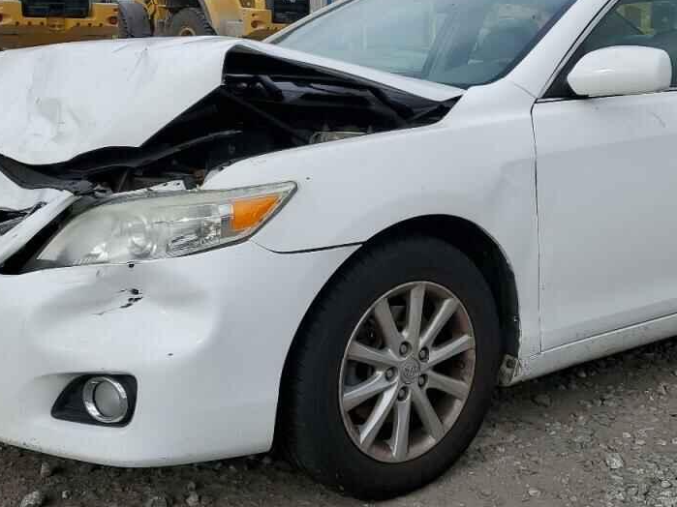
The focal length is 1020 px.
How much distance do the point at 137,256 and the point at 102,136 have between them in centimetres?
44

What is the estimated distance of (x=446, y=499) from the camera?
9.41ft

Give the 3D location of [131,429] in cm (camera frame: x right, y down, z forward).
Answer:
(-49, 42, 246)

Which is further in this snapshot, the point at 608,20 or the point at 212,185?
the point at 608,20

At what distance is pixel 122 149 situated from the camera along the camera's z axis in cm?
281

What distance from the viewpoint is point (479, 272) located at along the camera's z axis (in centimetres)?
296

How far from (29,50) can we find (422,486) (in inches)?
72.4

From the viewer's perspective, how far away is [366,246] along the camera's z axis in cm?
269

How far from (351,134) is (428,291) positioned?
60 cm

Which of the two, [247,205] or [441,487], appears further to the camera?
[441,487]

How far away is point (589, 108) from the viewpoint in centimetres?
315

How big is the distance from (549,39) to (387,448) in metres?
1.38

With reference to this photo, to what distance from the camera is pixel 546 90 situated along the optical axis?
310 centimetres

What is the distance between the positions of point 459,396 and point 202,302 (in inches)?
34.6

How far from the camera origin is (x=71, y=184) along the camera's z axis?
2766 mm

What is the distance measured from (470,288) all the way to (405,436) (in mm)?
453

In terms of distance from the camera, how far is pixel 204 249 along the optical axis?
2.46 m

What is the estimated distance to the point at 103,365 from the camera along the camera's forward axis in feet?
8.03

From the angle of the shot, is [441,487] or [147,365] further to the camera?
[441,487]

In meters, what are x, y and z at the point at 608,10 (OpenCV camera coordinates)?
(0.90, -0.81, 3.33)

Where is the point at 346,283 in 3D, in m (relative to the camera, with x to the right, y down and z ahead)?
(0.02, 0.08, 2.62)
